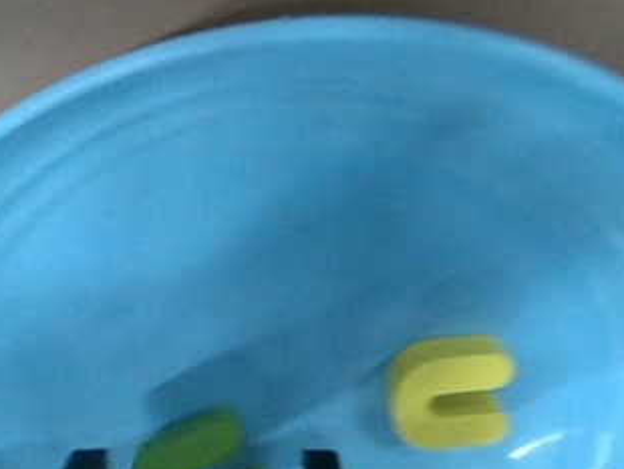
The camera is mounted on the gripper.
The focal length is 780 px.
Operator: Guess how far pixel (313, 445) is from the lens. [cm] Use a full sentence.
Robot: The distance from the camera to pixel (313, 445) is 17.0 centimetres.
Operator: How far are the blue plate at (7, 232) and pixel (15, 153) from each other (cm)? Use a full sentence.
Robot: The real-world distance between the blue plate at (7, 232) and pixel (15, 153) is approximately 1.9 centimetres.
Operator: What distance is the blue plate at (7, 232) from the camera at (cm)? Use a full sentence.
Robot: The depth of the blue plate at (7, 232) is 13.6 centimetres.
Operator: Where along the depth axis is pixel (178, 317), counting from the camera (cm)? Use a full sentence.
Robot: The distance from the camera to pixel (178, 317) is 15.4 centimetres.
Operator: Depth reading at pixel (131, 105) (cm)? Use a full sentence.
Robot: The distance between the lens and pixel (131, 105) is 12.3 centimetres.
Operator: how far is it pixel (313, 445) to pixel (538, 166)
[cm] Use a full sentence.
Robot: The direct distance between pixel (313, 445) and pixel (538, 166) works out to 7.6 centimetres.
Operator: please estimate depth for pixel (73, 238)
[cm] Use a full sentence.
Robot: The camera sees pixel (73, 238) at a depth of 14.1 centimetres.
